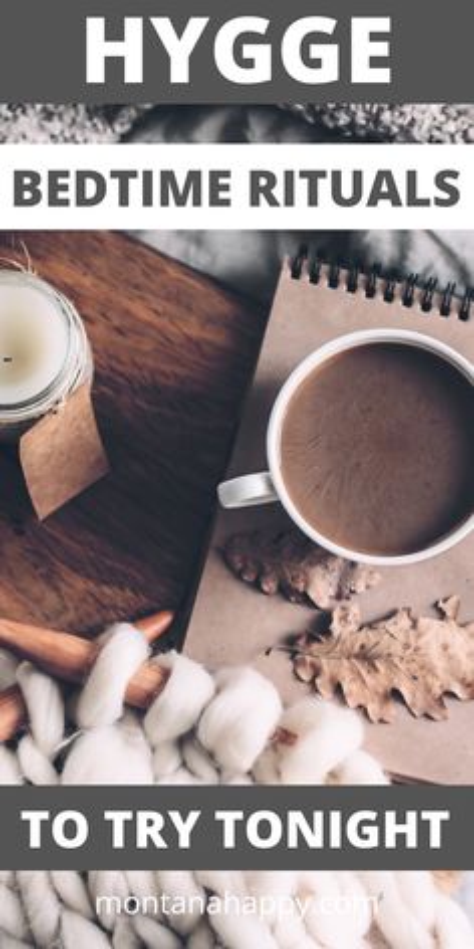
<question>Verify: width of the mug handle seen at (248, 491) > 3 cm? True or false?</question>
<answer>false</answer>
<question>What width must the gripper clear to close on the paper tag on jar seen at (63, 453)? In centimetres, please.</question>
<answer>4.0 cm or so.</answer>
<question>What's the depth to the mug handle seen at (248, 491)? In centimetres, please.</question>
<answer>85.7 cm.</answer>
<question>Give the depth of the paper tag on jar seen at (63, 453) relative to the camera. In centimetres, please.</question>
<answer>I'd estimate 90.0 cm.</answer>
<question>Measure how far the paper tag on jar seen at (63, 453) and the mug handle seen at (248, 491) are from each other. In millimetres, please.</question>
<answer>That's roughly 92 mm.</answer>
